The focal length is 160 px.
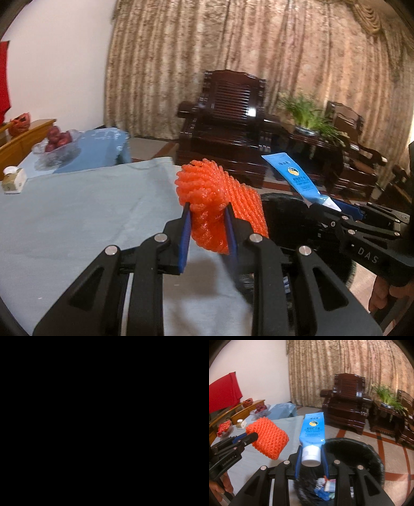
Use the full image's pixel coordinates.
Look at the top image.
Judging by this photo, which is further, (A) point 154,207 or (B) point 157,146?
(B) point 157,146

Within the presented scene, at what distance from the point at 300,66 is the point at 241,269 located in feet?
7.374

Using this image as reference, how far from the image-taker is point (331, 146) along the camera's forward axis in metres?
1.323

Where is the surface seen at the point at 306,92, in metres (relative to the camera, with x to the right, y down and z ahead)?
(1.239, -0.944, 1.613)

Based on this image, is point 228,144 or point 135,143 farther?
point 135,143

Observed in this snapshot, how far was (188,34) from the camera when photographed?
5.170 ft

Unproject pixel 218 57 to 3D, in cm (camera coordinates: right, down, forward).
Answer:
(12.8, -132.6, 163.3)

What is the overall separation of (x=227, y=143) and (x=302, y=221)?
3.186 feet

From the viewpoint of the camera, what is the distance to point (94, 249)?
0.767 feet

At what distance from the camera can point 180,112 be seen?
1.251 meters

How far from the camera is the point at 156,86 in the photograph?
1.936 metres

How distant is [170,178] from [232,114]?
1504 mm

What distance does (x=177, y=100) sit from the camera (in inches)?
79.18

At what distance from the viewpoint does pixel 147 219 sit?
0.332 meters

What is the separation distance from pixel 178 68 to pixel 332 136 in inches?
78.17

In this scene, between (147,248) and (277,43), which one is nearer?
(147,248)

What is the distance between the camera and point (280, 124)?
114.3 cm
